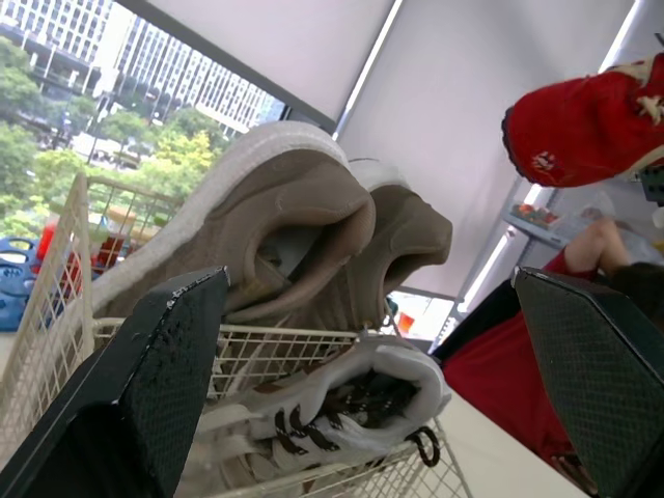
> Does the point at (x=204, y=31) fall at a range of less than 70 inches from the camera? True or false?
True.
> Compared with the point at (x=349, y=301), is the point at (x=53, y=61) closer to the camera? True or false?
False.
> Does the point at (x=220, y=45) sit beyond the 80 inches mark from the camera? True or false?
False.
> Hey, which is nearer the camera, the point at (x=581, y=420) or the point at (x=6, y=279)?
The point at (x=581, y=420).
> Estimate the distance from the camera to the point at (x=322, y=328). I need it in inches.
11 inches.
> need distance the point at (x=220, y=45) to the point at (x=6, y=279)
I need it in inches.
28 inches.
